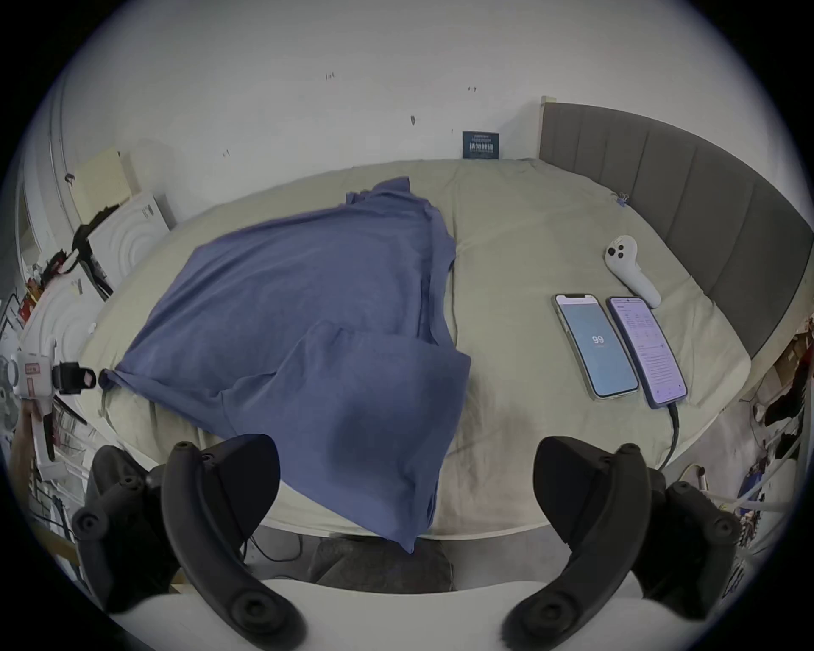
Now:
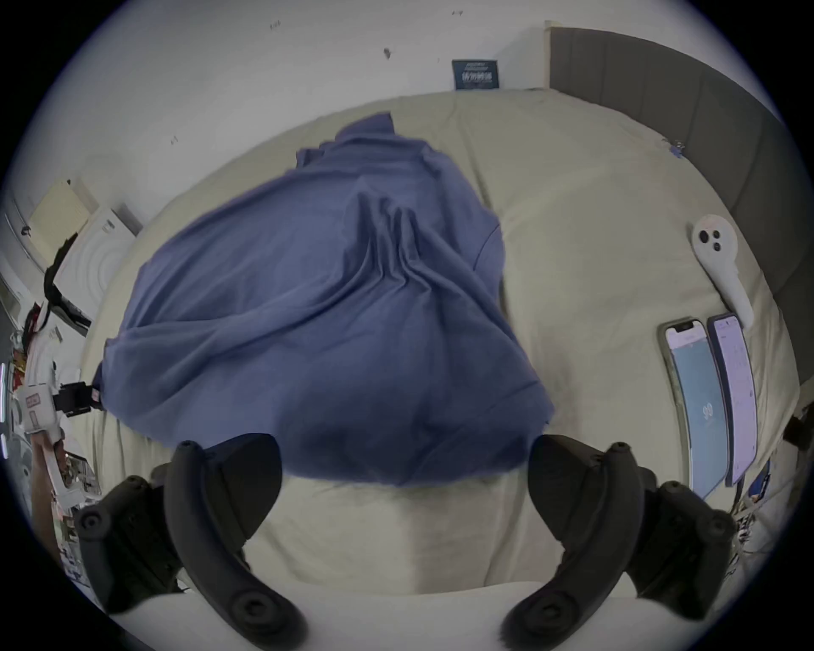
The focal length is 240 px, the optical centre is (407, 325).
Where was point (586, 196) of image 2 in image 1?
[522, 233]
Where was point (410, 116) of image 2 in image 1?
[421, 180]
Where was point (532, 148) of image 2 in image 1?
[496, 206]
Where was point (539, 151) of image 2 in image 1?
[501, 208]
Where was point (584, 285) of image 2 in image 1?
[500, 272]
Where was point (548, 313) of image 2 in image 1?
[473, 281]
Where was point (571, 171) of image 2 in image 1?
[518, 219]
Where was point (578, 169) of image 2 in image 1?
[524, 218]
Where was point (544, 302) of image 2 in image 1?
[472, 276]
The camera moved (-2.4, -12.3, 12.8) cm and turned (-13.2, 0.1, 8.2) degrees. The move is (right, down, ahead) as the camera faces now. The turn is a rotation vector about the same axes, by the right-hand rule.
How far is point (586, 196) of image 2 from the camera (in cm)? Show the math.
Match in image 1: (522, 233)
Lens distortion: too large to triangulate
Depth by eye ~ 18.1 cm
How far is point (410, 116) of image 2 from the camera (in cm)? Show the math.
Match in image 1: (421, 180)
Lens distortion: too large to triangulate
Depth by eye ~ 33.0 cm
